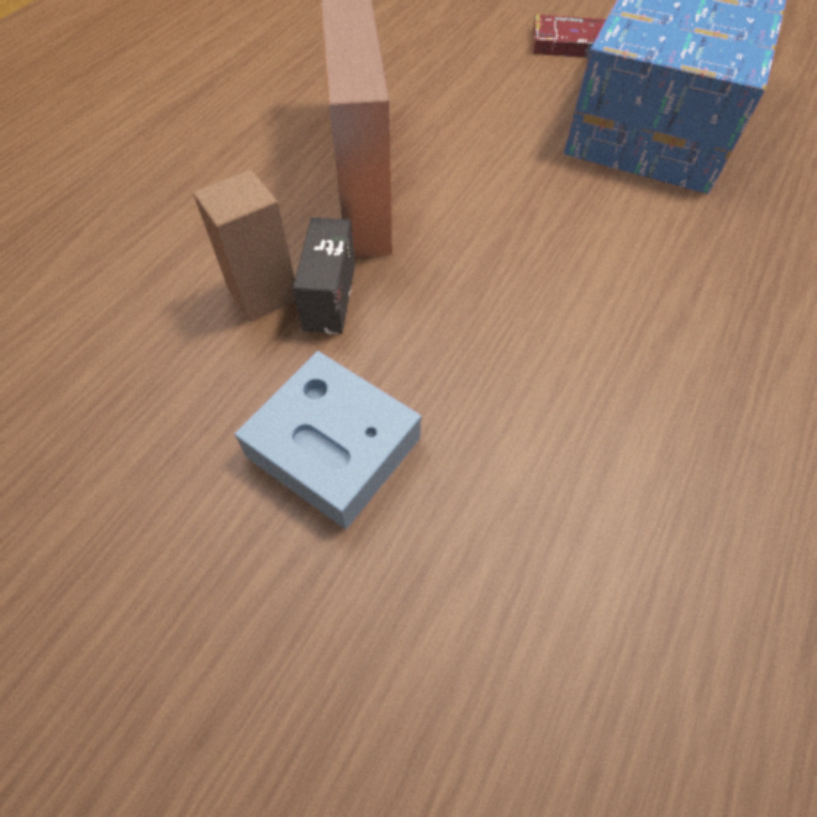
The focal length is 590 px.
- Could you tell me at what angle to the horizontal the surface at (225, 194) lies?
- 0 deg
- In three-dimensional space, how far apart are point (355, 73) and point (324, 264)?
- 10.7 cm
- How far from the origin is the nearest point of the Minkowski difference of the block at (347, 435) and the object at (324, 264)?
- 3.3 cm
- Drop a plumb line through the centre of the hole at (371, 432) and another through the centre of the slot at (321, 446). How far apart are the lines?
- 2.7 cm
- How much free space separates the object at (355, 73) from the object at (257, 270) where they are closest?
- 4.6 cm
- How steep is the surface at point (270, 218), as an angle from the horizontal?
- 90 deg
